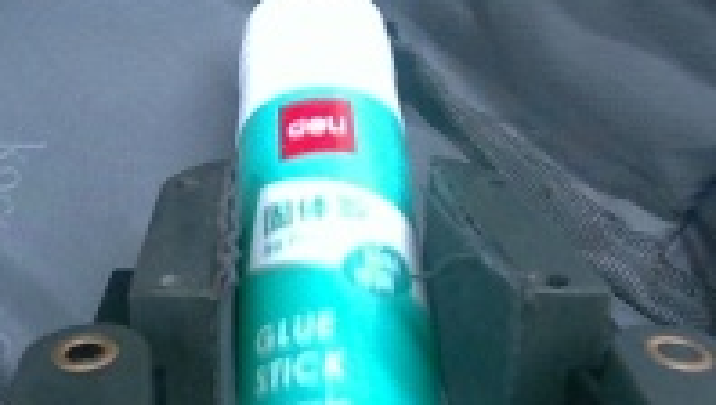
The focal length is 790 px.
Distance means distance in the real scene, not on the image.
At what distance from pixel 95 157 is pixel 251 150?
0.042 m

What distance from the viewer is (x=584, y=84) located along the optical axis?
0.459 feet

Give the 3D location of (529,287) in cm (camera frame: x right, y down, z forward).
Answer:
(1.6, 0.8, 7.5)

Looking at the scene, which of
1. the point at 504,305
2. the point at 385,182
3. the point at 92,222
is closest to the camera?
the point at 504,305

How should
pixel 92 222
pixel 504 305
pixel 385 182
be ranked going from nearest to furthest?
pixel 504 305 < pixel 385 182 < pixel 92 222

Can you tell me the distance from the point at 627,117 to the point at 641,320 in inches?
1.32

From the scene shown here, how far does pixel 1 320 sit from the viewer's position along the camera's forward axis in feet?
0.377

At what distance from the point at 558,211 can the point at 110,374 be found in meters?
0.094

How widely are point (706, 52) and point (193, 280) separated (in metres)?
0.093

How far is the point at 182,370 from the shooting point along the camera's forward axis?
0.244 ft

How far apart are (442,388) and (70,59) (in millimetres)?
95

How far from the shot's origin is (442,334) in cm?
9.1

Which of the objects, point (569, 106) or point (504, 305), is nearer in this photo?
point (504, 305)

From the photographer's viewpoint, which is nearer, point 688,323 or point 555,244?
point 555,244

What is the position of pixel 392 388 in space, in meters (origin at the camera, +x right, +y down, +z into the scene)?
(0.003, 0.020, 0.084)

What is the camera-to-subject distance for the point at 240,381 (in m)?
0.087

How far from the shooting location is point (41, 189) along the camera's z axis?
12.9 centimetres

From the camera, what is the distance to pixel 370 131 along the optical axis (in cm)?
10.4

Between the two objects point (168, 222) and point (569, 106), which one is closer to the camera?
point (168, 222)

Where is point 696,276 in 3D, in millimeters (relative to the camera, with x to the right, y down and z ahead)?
(56, 12, 138)

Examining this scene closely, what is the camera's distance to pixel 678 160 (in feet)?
0.443

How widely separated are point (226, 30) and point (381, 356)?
8.8cm

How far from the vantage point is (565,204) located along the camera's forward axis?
0.142 m
